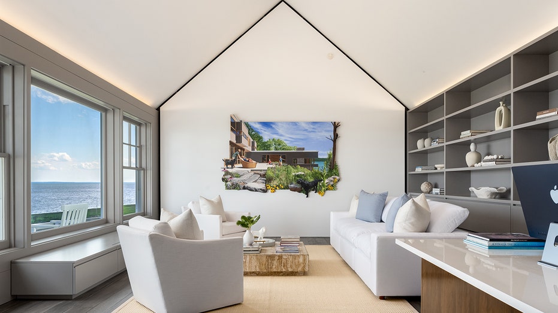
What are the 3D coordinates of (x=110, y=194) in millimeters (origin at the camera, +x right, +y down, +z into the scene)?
(-2393, 545, 5574)

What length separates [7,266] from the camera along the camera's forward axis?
3332 millimetres

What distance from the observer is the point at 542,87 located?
3707 millimetres

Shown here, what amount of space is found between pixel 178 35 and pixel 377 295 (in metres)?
4.25

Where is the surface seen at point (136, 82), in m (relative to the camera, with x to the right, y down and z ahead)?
(-2.15, -1.11, 5.91)

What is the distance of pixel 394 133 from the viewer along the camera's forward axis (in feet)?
23.8

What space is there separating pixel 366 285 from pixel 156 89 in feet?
15.2

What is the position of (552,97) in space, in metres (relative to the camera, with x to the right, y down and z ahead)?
(2.69, -0.58, 3.86)

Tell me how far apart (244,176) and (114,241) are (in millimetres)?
2929

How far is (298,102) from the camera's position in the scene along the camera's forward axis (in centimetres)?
723

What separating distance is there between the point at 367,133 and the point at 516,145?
345 centimetres

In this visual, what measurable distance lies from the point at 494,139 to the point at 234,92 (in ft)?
14.2

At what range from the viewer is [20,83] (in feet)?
11.8

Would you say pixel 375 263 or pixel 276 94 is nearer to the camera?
pixel 375 263

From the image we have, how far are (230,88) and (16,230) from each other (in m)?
4.41

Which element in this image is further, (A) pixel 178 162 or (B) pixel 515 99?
(A) pixel 178 162

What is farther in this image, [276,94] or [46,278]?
[276,94]

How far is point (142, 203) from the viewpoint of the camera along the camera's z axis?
22.3ft

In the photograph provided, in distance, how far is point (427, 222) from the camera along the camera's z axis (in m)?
3.73

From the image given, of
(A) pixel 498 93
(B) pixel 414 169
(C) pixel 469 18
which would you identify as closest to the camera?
(C) pixel 469 18

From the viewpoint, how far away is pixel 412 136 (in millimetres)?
7113

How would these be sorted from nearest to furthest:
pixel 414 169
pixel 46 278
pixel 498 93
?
pixel 46 278 → pixel 498 93 → pixel 414 169

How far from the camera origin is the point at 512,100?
3.94 metres
